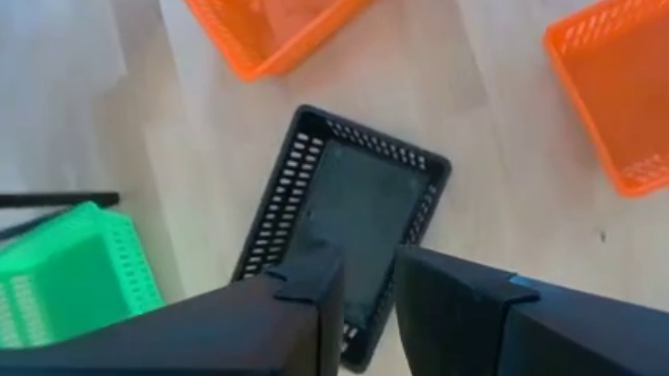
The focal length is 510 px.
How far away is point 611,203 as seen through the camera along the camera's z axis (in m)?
0.353

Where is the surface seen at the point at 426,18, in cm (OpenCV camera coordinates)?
(7.0, -12.8, 38.6)

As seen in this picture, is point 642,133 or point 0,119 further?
point 0,119

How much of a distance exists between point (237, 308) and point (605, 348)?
0.040 meters

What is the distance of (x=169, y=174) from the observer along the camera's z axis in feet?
1.443

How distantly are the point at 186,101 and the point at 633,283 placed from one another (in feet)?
1.208

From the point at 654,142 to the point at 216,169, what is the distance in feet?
1.063

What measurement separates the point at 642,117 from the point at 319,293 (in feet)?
1.147

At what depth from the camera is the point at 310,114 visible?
0.358 m

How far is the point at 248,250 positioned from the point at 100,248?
17.7 cm

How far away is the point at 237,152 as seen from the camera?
42.4 cm

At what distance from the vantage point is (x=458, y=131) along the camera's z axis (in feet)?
1.245

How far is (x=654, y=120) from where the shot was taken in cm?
34.3

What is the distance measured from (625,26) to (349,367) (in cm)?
29.4

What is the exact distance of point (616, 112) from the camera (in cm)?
34.9

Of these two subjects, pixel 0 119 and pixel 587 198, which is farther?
pixel 0 119

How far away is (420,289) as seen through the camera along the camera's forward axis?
8.9 centimetres

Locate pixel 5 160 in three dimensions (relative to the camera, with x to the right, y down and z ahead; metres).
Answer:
(-0.320, -0.027, 0.486)

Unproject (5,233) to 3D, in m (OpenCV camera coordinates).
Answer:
(-0.318, 0.043, 0.483)

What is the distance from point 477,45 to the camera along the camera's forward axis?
376mm

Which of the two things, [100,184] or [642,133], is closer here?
[642,133]
